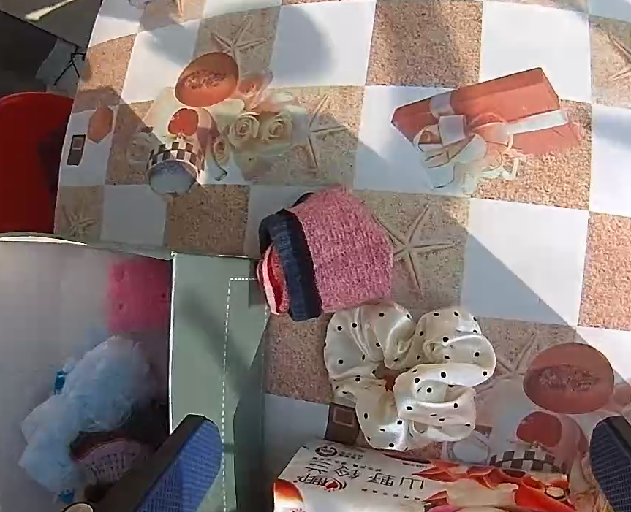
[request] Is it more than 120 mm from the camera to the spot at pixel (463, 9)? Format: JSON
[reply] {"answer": true}
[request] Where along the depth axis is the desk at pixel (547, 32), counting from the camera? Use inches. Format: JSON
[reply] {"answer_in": 8.5}
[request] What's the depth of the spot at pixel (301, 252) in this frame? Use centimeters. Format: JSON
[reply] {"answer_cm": 21.2}
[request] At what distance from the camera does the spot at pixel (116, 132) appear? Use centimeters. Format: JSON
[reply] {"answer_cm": 31.9}
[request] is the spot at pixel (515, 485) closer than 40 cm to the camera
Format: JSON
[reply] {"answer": true}
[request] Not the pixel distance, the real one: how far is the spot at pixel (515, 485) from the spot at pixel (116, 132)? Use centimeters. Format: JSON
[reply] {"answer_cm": 35.9}
